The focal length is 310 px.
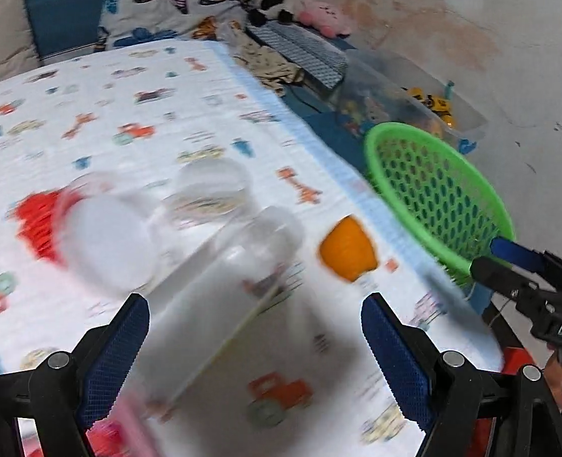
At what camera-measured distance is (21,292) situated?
0.17 metres

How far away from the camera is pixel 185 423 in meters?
0.15

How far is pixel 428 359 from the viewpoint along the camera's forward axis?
76 mm

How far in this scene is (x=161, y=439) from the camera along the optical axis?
0.473ft

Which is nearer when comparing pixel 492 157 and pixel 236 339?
pixel 236 339

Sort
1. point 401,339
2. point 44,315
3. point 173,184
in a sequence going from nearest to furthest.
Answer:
point 401,339, point 44,315, point 173,184

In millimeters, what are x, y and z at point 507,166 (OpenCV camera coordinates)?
(737, -187, 795)

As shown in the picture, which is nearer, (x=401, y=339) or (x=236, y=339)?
(x=401, y=339)

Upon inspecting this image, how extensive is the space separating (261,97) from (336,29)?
2.961 feet

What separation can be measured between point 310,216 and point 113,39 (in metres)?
1.03

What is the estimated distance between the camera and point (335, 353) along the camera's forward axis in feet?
0.69

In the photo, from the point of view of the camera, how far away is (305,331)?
21.4 centimetres

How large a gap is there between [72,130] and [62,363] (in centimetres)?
31.1

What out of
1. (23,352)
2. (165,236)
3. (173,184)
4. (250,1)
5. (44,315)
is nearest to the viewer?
(23,352)

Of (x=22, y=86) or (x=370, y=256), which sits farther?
(x=22, y=86)

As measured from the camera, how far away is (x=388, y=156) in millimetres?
459

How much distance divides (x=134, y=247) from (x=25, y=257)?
3.83 inches

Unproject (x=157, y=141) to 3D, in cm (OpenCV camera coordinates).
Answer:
(-12.6, -8.9, 29.4)

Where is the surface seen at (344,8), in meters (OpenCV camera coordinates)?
(0.282, -0.888, 1.023)

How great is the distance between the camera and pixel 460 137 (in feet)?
2.13

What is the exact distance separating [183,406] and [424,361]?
5.87 inches

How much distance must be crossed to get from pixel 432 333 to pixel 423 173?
0.33m

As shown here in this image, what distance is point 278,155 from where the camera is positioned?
1.062 ft
